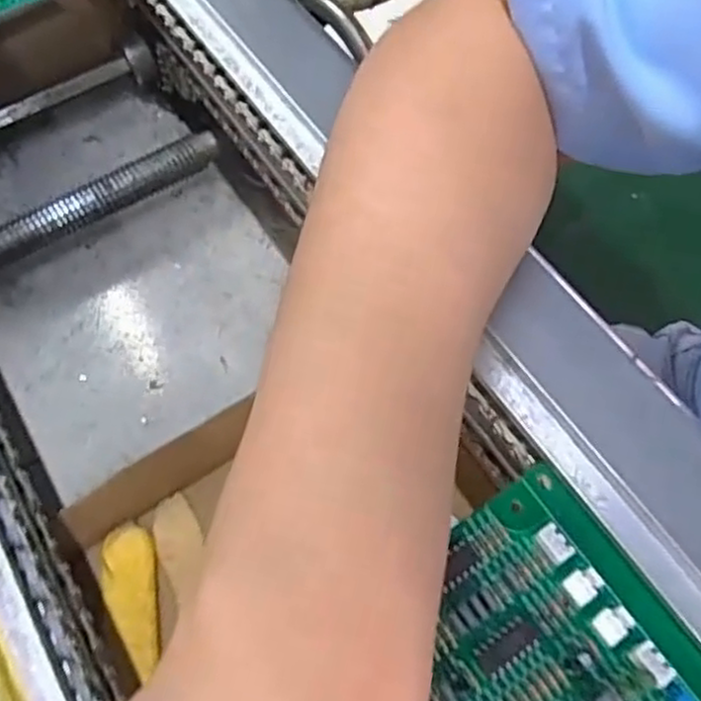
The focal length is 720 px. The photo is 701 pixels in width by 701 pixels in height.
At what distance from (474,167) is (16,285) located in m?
0.29

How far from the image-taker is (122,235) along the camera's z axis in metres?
0.40

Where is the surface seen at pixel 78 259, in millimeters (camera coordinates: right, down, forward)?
(-149, -51, 390)

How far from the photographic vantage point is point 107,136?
16.75 inches

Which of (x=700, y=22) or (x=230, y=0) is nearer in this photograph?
(x=700, y=22)

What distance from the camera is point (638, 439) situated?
0.750ft

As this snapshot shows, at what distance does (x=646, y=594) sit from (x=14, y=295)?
1.071 ft

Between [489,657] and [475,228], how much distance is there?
0.395 feet

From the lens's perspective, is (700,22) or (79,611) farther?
(79,611)

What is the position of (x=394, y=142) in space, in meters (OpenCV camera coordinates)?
(0.012, -0.058, 0.196)

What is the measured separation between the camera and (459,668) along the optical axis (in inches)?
8.26

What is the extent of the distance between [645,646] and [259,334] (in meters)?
0.22

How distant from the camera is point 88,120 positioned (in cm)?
43.2

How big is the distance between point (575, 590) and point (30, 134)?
0.39 m

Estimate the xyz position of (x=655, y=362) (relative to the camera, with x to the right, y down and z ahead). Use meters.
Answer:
(0.187, 0.005, 0.449)

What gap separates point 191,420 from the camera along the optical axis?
0.34 metres

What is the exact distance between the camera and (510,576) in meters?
0.22

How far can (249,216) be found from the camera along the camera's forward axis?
39.8 cm

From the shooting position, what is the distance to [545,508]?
0.23 metres

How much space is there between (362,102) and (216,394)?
0.18m

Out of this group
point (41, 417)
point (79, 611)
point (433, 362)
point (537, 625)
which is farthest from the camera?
point (41, 417)

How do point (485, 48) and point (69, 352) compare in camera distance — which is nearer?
point (485, 48)

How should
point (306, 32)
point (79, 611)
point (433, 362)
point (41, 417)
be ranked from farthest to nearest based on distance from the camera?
point (41, 417), point (306, 32), point (79, 611), point (433, 362)
